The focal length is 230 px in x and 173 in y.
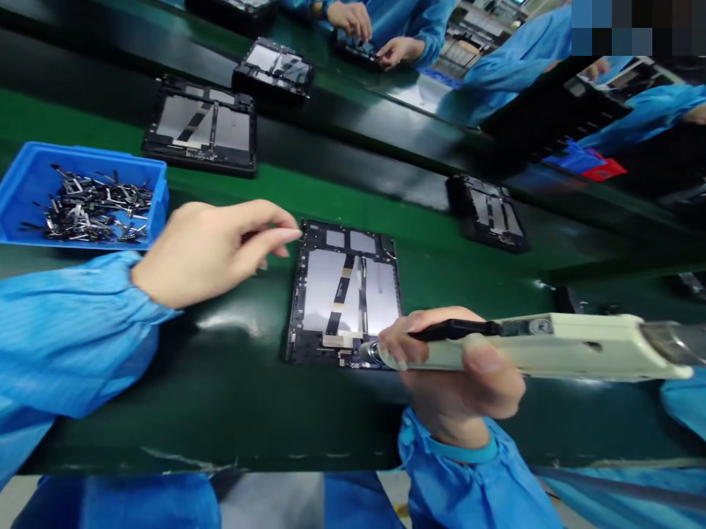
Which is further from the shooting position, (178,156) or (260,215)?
(178,156)

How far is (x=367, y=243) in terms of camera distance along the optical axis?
0.362 metres

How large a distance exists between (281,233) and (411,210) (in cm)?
40.4

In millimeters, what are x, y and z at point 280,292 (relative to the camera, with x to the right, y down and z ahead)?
(-93, 48, 285)

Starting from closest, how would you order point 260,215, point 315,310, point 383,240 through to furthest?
point 260,215 → point 315,310 → point 383,240

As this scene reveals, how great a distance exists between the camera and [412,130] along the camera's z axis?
765mm

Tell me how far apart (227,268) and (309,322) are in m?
0.153

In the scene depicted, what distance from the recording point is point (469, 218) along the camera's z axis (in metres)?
0.565

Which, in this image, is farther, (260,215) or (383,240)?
(383,240)

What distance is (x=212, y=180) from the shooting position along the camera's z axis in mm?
327

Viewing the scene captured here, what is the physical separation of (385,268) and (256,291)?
0.189m

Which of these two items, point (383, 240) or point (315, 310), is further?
point (383, 240)

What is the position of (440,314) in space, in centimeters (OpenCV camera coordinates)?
(5.7, 4.6, 17.9)

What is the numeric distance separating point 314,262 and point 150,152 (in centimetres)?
29.9

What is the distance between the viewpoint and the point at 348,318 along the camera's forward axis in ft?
0.939

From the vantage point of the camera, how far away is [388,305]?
326 millimetres

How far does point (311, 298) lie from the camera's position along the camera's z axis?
0.883 feet

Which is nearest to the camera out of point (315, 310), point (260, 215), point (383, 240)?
point (260, 215)

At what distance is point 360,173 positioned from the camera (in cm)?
53.9

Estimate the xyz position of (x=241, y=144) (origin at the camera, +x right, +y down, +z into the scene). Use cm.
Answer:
(-17.4, -25.4, 33.8)

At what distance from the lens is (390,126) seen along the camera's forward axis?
720 mm

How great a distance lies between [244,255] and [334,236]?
0.205 metres

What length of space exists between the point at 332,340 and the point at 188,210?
223 millimetres
